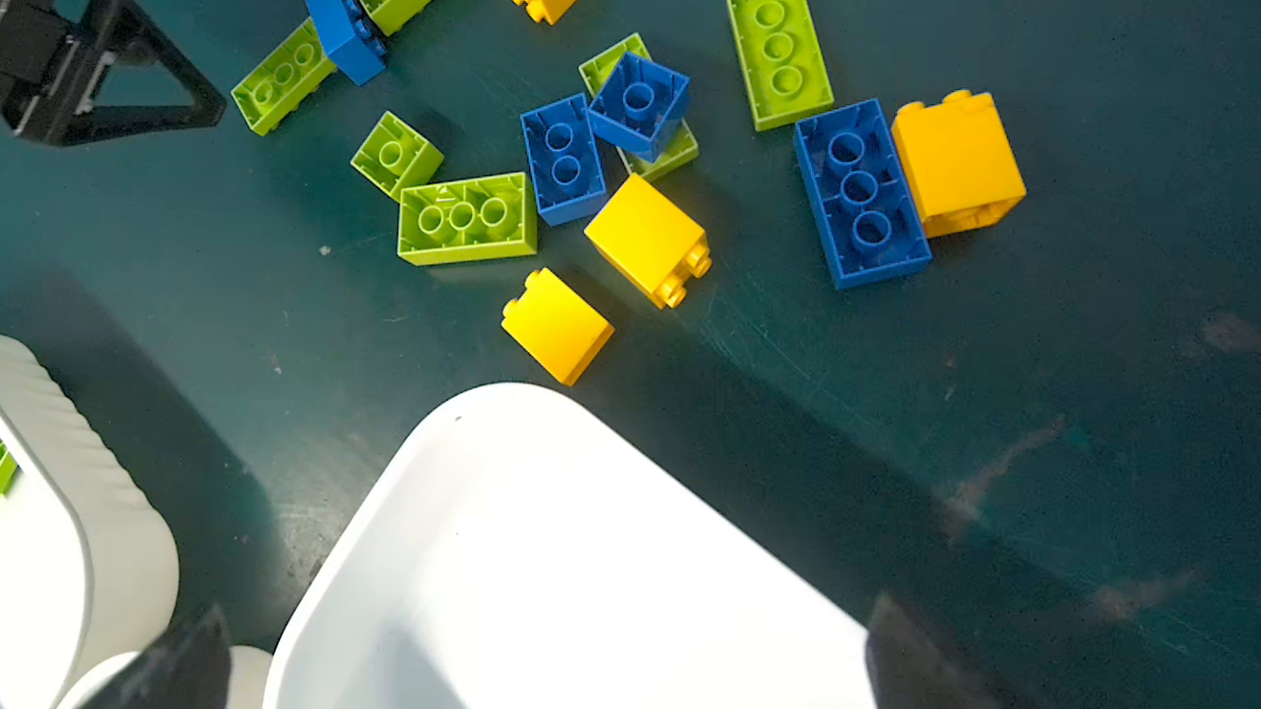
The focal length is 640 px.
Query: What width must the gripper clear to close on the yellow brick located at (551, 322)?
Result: The yellow brick located at (551, 322): about 1.6 inches.
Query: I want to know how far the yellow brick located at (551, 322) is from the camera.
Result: Estimated at 11.0 inches.
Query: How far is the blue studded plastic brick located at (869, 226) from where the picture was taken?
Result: Roughly 9.9 inches.
